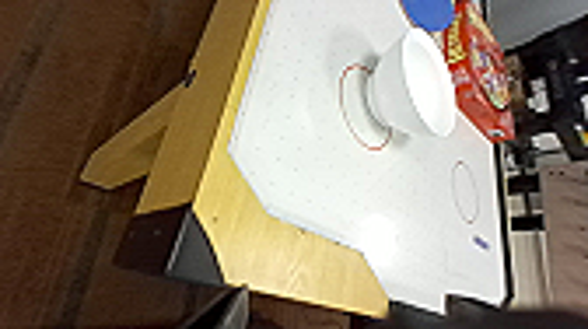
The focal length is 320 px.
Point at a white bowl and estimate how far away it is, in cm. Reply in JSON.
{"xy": [414, 106], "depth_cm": 37.8}
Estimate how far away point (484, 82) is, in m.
0.695
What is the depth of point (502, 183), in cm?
80.0
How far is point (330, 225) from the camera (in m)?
0.363
